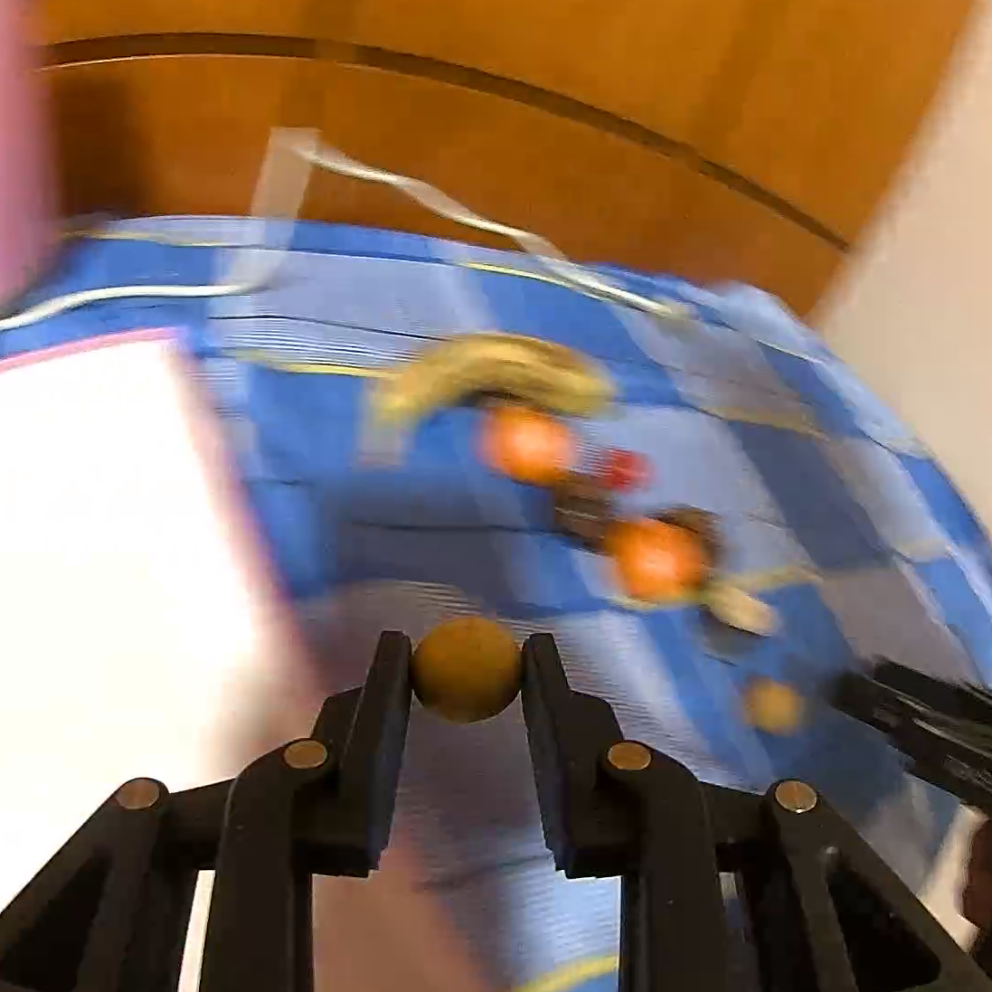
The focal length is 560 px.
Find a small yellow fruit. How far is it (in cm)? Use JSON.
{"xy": [467, 671], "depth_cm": 10.5}
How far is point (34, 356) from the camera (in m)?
0.198
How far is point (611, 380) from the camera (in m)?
0.388
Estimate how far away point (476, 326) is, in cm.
37.7
